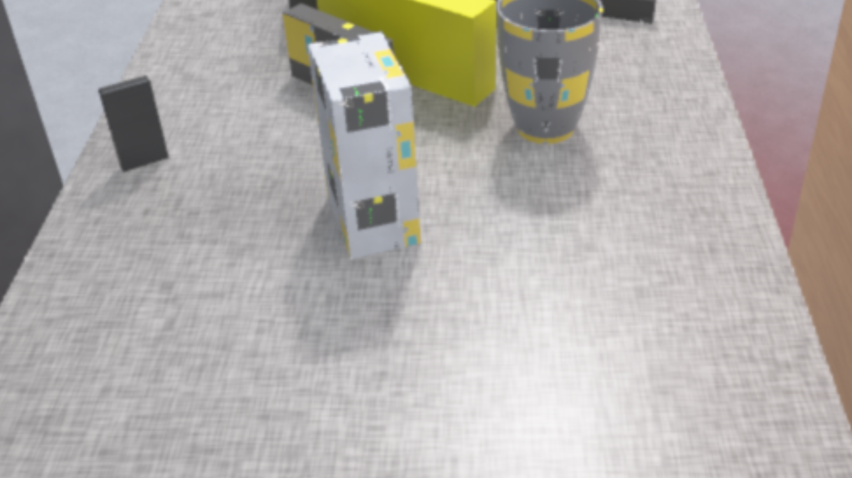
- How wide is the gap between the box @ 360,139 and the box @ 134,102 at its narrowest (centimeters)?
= 13.8
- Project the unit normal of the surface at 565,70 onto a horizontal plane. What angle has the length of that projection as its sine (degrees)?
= 86
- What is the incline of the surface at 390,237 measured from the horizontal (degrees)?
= 90
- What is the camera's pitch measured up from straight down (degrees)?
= 50
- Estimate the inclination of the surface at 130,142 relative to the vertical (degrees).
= 0
